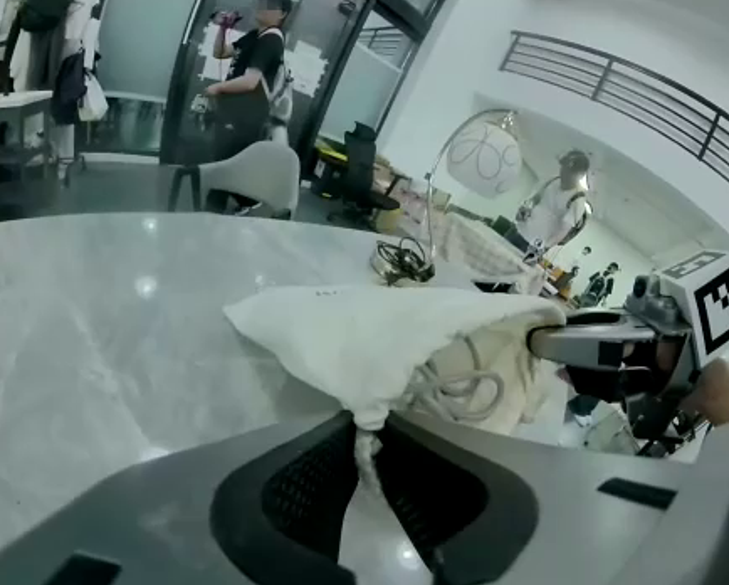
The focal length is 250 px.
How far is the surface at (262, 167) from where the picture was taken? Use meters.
Around 1.000 m.
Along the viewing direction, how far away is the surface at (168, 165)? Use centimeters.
Depth: 212.5 cm.
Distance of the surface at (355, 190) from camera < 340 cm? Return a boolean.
True
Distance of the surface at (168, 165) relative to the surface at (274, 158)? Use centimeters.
I get 217.2 cm.
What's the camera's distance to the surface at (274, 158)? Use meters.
The depth is 0.987 m.
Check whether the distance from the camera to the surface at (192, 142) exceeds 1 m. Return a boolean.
True
